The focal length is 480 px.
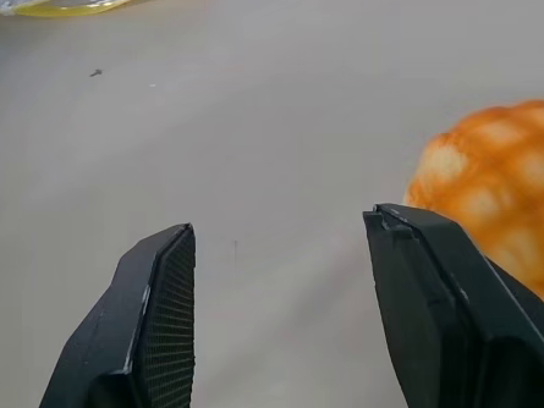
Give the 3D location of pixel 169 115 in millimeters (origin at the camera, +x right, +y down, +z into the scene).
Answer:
(-60, -51, 275)

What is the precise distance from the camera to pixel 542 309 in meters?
0.066

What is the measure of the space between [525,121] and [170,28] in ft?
0.756

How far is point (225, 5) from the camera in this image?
322mm

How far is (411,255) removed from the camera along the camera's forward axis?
0.249 feet

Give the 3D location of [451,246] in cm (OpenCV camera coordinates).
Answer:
(2.7, 0.6, 7.4)

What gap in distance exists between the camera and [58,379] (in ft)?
0.198

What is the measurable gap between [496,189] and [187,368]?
13.3cm

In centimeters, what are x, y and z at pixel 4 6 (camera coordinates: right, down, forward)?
(-22.0, -16.3, 37.6)

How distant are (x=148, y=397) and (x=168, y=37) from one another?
0.964 ft

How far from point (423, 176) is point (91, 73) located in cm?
23.0

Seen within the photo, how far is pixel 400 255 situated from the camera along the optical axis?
0.258 ft

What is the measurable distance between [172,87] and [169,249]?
22.4 cm

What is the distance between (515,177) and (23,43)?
33.9cm

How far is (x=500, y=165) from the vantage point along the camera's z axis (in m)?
0.177

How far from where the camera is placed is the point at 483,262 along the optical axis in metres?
0.071

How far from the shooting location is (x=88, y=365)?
0.200 ft

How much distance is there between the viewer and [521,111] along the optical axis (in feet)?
0.626
